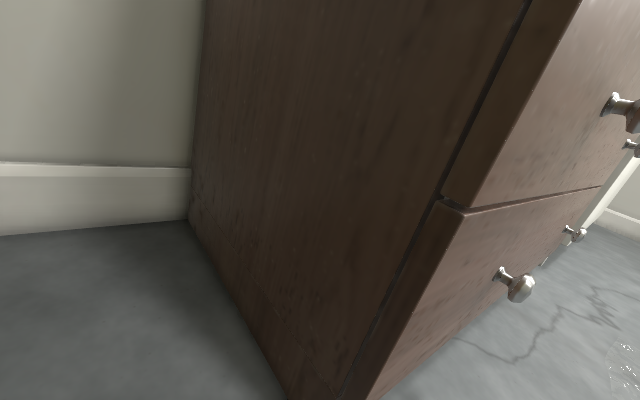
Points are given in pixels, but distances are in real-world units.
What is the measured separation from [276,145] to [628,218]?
6.729 feet

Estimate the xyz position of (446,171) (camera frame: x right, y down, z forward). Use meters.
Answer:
(0.069, -0.016, 0.151)

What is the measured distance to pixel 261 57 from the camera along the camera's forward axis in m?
0.285

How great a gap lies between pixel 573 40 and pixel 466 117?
0.163 feet

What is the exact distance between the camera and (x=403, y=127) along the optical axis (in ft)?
0.542

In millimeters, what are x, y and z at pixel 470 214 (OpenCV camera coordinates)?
(80, 8, 148)

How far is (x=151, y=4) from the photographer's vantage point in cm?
36.0

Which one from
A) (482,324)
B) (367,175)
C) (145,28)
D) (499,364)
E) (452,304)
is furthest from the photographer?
(482,324)

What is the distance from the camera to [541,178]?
21.0cm

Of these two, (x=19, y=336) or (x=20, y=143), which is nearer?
(x=19, y=336)

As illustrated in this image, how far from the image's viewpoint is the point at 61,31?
12.76 inches

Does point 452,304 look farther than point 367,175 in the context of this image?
Yes

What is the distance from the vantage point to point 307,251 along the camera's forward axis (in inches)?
9.56

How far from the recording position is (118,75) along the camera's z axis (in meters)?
0.373

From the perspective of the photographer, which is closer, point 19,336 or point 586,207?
point 19,336

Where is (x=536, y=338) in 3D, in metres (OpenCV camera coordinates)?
(0.376, 0.240, 0.480)

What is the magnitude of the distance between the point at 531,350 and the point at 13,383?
64.5 centimetres

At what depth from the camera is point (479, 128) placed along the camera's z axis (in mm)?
136

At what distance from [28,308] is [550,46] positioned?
474 millimetres

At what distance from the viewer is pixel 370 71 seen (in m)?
0.182

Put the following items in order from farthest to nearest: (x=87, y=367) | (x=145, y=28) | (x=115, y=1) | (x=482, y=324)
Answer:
(x=482, y=324) → (x=145, y=28) → (x=115, y=1) → (x=87, y=367)

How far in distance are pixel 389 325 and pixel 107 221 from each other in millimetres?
461

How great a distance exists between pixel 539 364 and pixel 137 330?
1.840 ft
